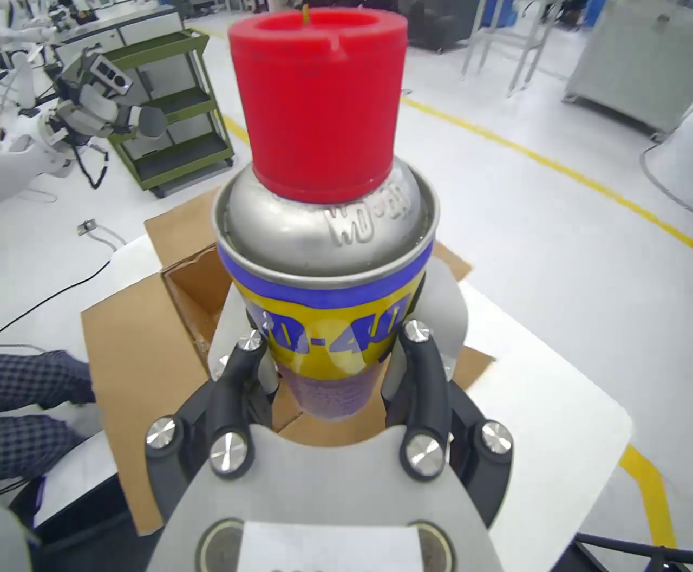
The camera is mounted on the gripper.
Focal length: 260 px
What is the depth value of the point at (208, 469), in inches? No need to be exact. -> 2 inches
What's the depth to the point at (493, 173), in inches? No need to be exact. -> 70 inches
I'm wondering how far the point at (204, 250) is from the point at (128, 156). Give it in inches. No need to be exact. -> 66 inches
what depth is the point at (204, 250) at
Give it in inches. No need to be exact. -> 17 inches
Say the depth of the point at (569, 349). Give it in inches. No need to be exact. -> 41 inches
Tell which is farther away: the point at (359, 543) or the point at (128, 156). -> The point at (128, 156)
